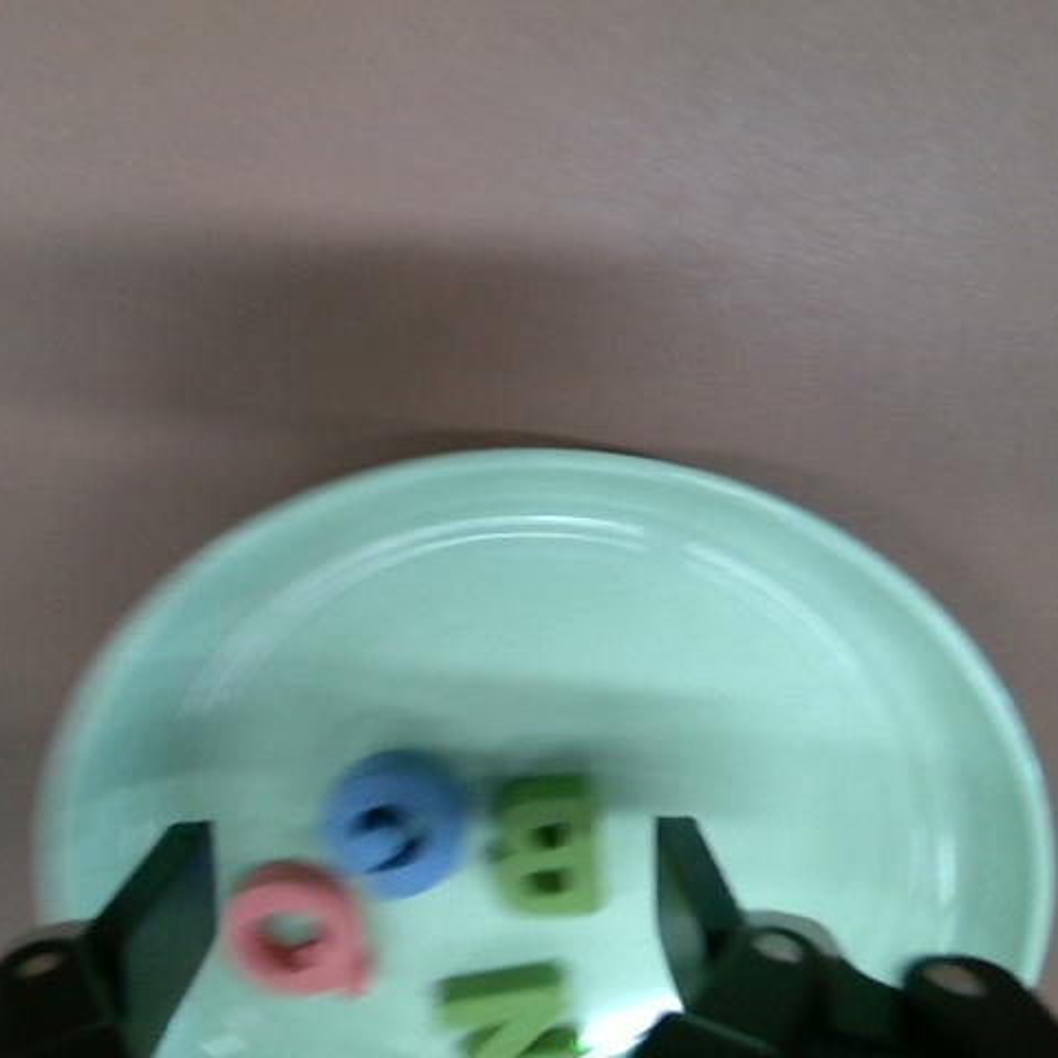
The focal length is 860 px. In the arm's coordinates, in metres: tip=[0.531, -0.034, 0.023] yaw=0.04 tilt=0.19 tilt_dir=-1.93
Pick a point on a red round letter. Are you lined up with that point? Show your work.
Red round letter: pixel (303, 929)
Where the gripper would land: (443, 794)
Gap right in the picture ≈ -0.035 m
Gap up in the picture ≈ -0.042 m
Picture right, in the arm's axes = (cos(yaw), sin(yaw)) = (cos(0.04), sin(0.04)) = (0.999, 0.040)
Picture up, in the arm's axes = (-sin(yaw), cos(yaw)) = (-0.040, 0.999)
Move = gap right · picture right + gap up · picture up = -0.035 · (0.999, 0.040) + (-0.042) · (-0.040, 0.999) = (-0.033, -0.043) m
Target = tip + move = (0.531, -0.034) + (-0.033, -0.043) = (0.498, -0.077) m
Distance to move = √((-0.033)² + (-0.043)²) = 0.054 m
Lined up (within 0.02 m)? 0.054 ≥ 0.02, so no
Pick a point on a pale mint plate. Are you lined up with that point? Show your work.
Pale mint plate: pixel (818, 640)
Where the gripper would land: (443, 794)
Gap right in the picture ≈ 0.074 m
Gap up in the picture ≈ 0.035 m
Picture right, in the arm's axes = (cos(yaw), sin(yaw)) = (cos(0.04), sin(0.04)) = (0.999, 0.040)
Picture up, in the arm's axes = (-sin(yaw), cos(yaw)) = (-0.040, 0.999)
Move = gap right · picture right + gap up · picture up = 0.074 · (0.999, 0.040) + 0.035 · (-0.040, 0.999) = (0.073, 0.038) m
Target = tip + move = (0.531, -0.034) + (0.073, 0.038) = (0.604, 0.004) m
Distance to move = √(0.073² + 0.038²) = 0.082 m
Lined up (within 0.02 m)? 0.082 ≥ 0.02, so no
